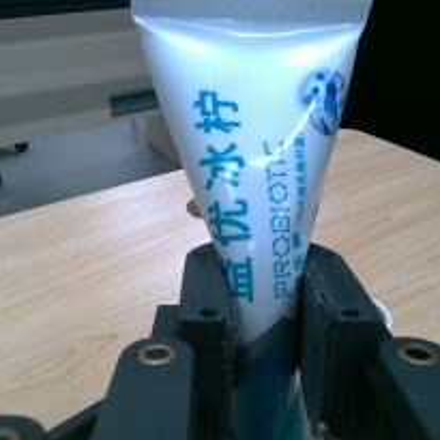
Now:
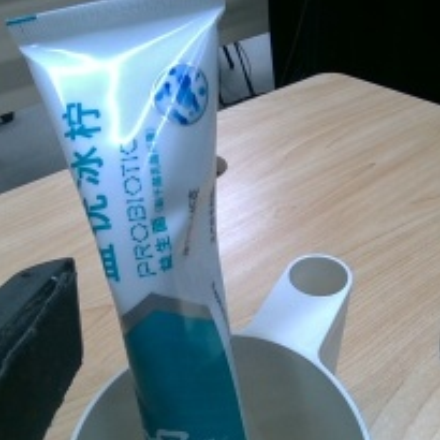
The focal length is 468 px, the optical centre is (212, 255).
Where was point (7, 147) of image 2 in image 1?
[18, 175]
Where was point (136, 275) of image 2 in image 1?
moved
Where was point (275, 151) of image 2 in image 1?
hidden
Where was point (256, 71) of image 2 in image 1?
hidden
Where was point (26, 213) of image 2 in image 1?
[37, 235]
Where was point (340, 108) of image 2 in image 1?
[357, 162]
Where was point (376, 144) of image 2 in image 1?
[393, 199]
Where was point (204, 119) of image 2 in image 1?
moved
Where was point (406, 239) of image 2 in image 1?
[423, 294]
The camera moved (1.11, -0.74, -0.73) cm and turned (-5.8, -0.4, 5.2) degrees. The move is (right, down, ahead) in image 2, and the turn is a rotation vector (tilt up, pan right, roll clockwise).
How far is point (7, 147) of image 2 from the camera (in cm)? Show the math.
Match in image 1: (18, 175)
Lens distortion: small
With the camera's turn undone = (18, 175) rotated by (5.8, 0.4, -5.2) degrees = (9, 144)
Shift in y = 144 - 147 = -3 px, too small to triangulate
Depth: about 174.5 cm
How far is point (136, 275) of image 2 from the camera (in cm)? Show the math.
Match in image 1: it moved, so can't triangulate
Depth: about 9.5 cm
